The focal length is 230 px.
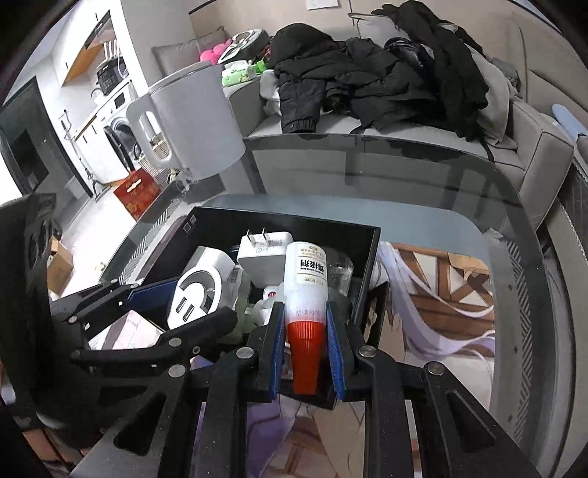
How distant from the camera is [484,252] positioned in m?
0.26

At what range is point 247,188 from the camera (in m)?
0.38

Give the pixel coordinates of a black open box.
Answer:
[367,250]

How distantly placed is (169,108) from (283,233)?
1.089 ft

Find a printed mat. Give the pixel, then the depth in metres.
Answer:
(441, 294), 0.182 metres

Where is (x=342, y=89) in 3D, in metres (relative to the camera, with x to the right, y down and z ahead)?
(0.130, -0.565, 0.613)

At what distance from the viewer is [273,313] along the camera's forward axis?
11.1 centimetres

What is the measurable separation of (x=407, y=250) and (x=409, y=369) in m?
0.17

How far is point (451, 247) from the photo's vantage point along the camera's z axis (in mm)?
276

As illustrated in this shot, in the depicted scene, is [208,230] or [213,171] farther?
[213,171]

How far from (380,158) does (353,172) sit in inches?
2.34

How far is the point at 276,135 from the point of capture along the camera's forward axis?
17.74 inches

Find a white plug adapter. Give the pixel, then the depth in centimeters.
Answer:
(263, 253), 17.2 centimeters

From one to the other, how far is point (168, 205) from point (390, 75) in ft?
2.38

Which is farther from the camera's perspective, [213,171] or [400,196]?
[213,171]

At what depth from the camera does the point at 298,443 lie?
0.13 m

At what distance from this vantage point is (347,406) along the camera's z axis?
143mm

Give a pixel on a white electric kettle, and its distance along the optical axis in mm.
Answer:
[194,124], 316 mm

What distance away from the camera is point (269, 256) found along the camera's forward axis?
17.0cm

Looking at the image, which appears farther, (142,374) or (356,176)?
(356,176)

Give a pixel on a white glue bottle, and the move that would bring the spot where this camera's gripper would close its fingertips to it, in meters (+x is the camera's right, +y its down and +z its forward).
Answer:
[304,279], offset (-0.001, -0.023, -0.008)

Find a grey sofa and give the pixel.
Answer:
(515,146)

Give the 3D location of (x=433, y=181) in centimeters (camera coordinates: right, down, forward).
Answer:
(21.5, -12.3, 31.9)
